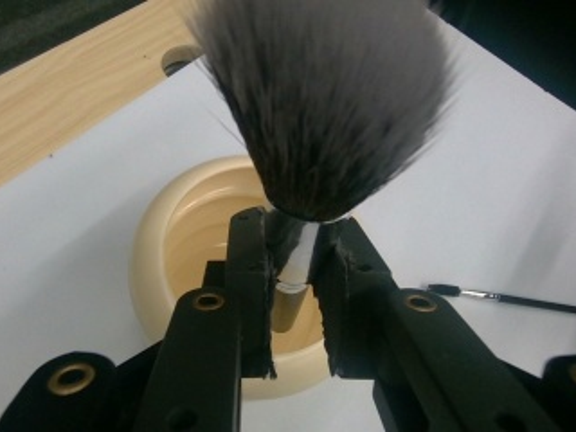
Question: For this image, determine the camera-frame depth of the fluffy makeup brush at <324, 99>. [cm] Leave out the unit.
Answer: 6.3

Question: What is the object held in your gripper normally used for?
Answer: It is normally used for applying powder or other makeup to the face.

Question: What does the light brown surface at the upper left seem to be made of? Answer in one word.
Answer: Wood

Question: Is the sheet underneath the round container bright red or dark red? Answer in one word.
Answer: White

